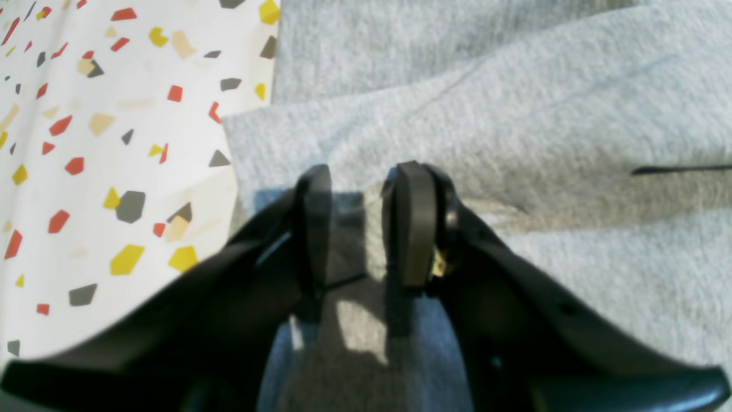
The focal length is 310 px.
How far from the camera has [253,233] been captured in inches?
3.27

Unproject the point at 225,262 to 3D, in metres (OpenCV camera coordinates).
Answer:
(-0.033, 0.012, 0.070)

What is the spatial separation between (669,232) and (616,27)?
0.272 feet

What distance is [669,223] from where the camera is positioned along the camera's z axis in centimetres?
11.0

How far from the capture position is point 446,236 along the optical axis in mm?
86

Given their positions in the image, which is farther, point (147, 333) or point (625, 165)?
point (625, 165)

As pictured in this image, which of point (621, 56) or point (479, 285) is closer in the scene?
point (479, 285)

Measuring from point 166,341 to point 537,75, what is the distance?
0.14 meters

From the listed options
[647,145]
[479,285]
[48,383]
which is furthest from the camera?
[647,145]

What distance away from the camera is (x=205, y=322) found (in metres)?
0.06

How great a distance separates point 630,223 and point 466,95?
2.98 inches

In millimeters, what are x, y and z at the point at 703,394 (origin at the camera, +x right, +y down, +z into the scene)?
(46, 26, 41)

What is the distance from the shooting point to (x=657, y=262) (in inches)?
4.20

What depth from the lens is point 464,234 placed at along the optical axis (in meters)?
0.08

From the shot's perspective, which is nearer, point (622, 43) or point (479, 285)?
point (479, 285)

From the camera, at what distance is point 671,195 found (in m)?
0.11

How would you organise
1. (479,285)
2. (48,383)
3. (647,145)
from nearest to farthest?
1. (48,383)
2. (479,285)
3. (647,145)

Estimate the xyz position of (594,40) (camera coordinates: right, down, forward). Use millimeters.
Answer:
(89, -68, 124)

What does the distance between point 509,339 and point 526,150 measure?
0.07m

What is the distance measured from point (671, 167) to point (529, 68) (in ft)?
0.21

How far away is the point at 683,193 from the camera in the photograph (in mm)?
111

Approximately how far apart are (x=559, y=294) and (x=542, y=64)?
0.335 ft

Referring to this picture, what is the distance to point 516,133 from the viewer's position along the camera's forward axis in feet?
0.37
